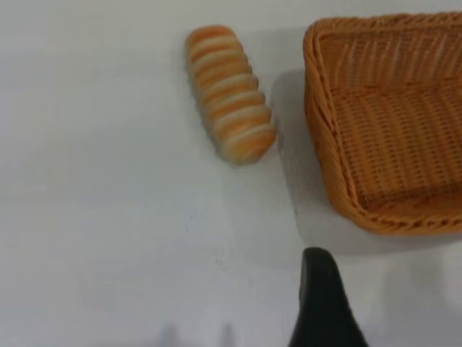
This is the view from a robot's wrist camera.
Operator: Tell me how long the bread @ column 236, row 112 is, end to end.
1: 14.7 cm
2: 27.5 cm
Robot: 1
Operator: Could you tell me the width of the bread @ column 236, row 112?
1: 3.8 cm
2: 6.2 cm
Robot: 2
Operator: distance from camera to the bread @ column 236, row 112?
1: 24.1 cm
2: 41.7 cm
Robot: 2
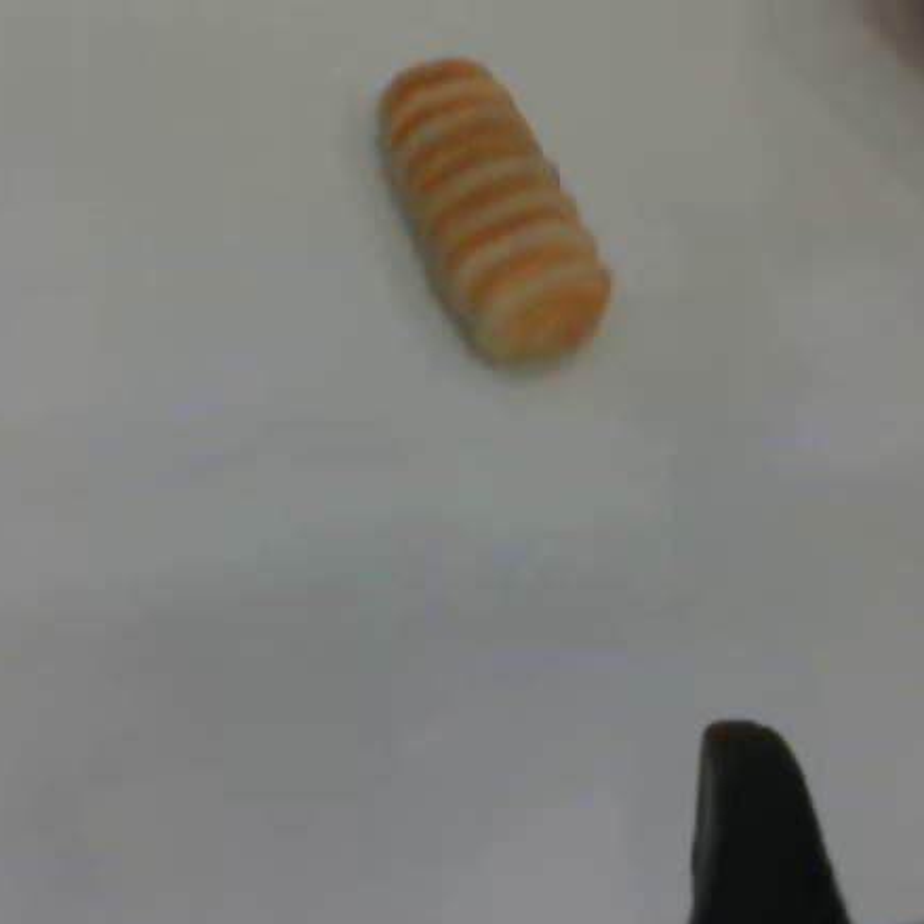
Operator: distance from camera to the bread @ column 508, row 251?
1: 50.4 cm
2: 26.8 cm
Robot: 1
